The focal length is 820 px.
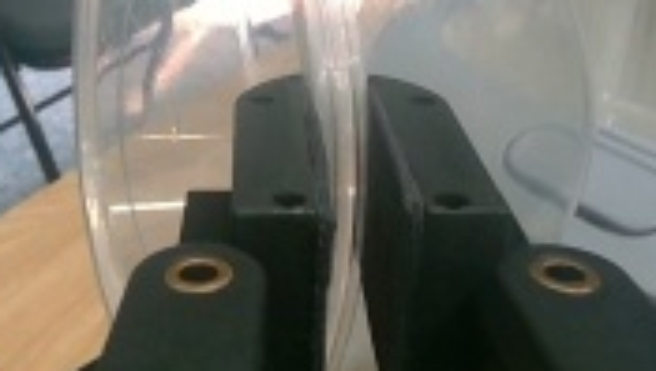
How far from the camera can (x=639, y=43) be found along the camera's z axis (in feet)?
1.112

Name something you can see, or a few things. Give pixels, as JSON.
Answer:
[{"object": "cup", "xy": [215, 46]}]

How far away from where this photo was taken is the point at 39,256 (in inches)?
20.70

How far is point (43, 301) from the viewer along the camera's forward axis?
498 mm

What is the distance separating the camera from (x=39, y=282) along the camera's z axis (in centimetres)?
51.0

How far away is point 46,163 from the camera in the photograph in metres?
1.125
